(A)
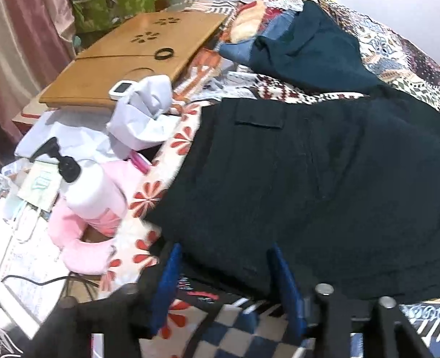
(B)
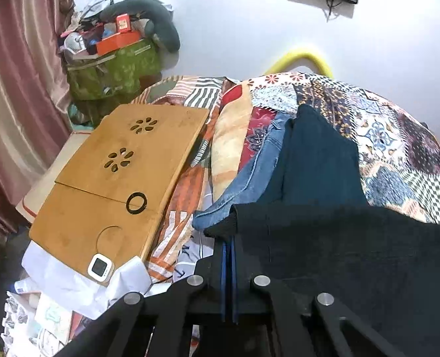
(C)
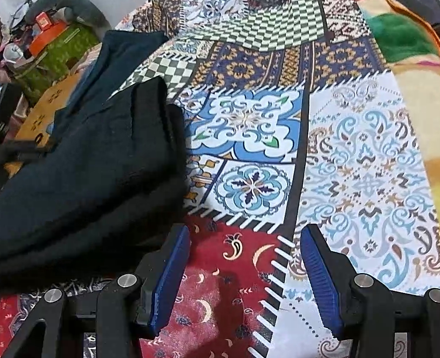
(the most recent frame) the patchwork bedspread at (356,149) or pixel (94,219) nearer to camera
Pixel (94,219).
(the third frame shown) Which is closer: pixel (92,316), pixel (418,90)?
Pixel (92,316).
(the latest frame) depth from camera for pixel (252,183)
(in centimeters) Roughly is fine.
Approximately 22 cm.
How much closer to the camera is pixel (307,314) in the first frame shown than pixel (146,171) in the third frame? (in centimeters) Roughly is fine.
9 cm.
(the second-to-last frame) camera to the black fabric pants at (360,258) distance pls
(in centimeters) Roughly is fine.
Approximately 17 cm.
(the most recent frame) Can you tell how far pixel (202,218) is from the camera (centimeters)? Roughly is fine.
Approximately 20 cm.
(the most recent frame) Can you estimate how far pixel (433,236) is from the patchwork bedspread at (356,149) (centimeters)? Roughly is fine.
Approximately 10 cm.
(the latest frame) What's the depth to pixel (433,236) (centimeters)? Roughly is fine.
Approximately 12 cm.
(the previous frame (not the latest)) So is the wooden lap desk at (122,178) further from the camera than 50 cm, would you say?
No.
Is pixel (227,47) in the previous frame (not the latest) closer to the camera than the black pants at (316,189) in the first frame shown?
No.
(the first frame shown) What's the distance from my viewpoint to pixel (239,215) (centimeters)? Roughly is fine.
Approximately 15 cm.
